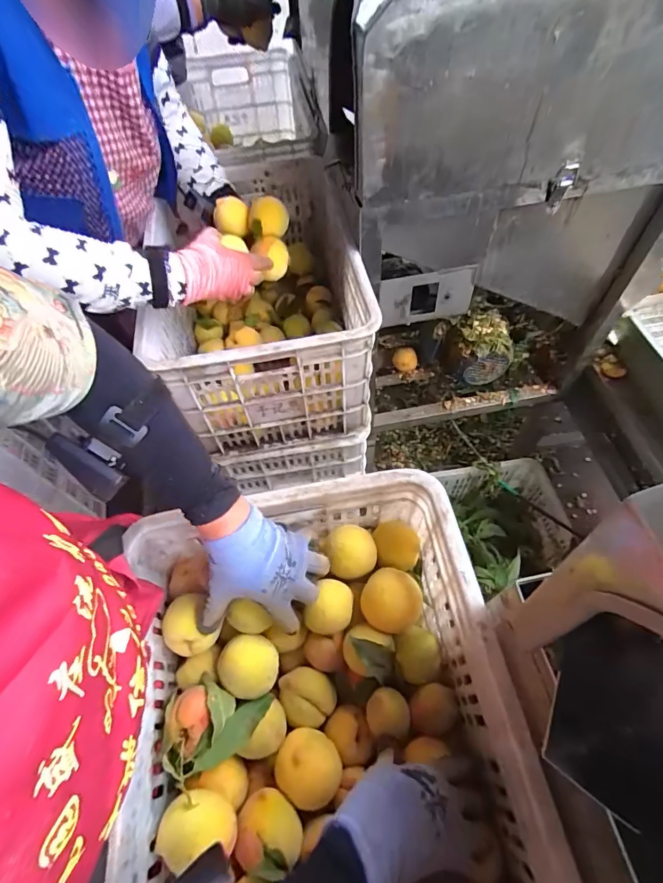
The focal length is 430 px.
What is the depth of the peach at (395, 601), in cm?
50.2
